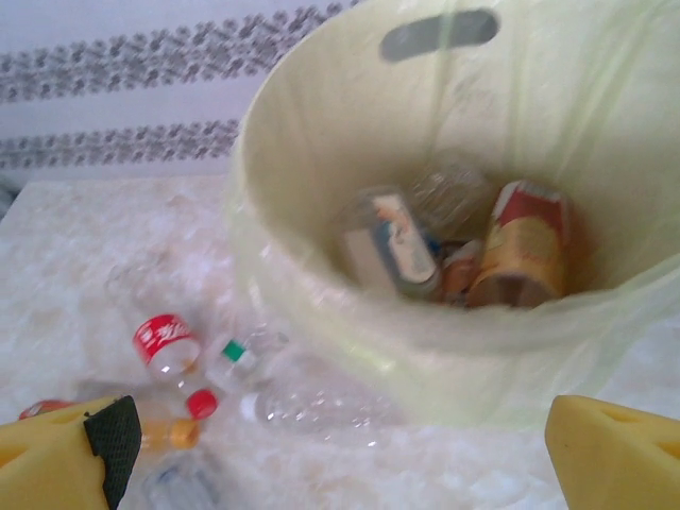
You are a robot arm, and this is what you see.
Carrying the orange-and-blue-labelled bottle at (389, 244) to the red-labelled bottle at (165, 338) means a horizontal move to the left in the frame.
Toward the orange-and-blue-labelled bottle at (389, 244), the red-labelled bottle at (165, 338) must move in the image in this vertical direction: up.
